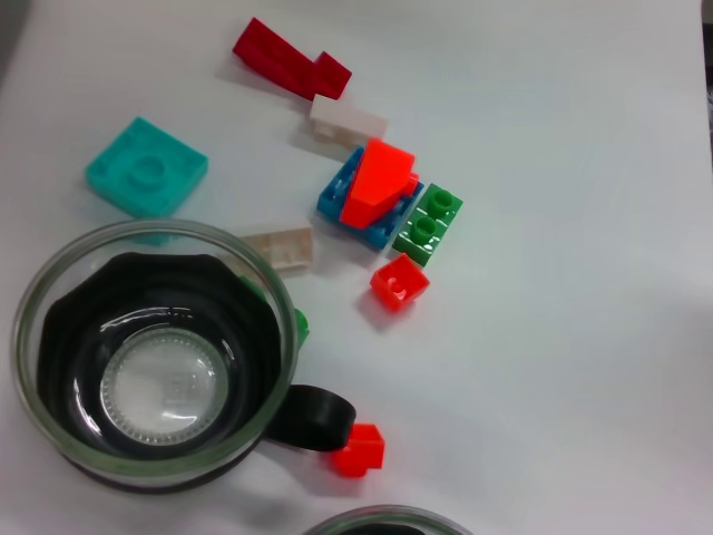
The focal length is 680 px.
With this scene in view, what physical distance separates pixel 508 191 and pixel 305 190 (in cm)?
8.9

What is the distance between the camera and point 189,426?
0.722ft

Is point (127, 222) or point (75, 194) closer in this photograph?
point (127, 222)

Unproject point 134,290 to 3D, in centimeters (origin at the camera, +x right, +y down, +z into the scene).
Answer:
(-6.9, 0.6, 21.9)

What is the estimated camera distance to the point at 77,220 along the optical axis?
0.248m

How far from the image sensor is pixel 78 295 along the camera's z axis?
0.668 ft

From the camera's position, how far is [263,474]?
0.727ft

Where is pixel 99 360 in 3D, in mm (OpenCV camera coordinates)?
(-79, 28, 217)

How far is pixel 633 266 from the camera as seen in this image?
29.0cm

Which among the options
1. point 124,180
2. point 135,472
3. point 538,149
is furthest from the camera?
point 538,149

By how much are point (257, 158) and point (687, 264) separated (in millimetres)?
189

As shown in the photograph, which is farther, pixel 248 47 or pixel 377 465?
pixel 248 47

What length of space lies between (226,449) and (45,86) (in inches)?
6.90

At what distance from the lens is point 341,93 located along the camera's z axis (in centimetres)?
29.0

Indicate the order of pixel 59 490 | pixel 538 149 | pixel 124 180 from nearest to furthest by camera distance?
pixel 59 490 < pixel 124 180 < pixel 538 149

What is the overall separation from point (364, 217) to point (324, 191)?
2.2 cm

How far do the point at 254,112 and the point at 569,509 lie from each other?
0.641 ft

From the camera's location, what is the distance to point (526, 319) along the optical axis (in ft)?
0.879

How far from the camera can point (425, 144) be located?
297 millimetres

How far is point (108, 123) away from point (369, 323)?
5.08 inches

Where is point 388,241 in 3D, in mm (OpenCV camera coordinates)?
(15, -12, 261)

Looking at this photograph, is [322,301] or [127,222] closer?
[127,222]

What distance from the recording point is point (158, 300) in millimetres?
225
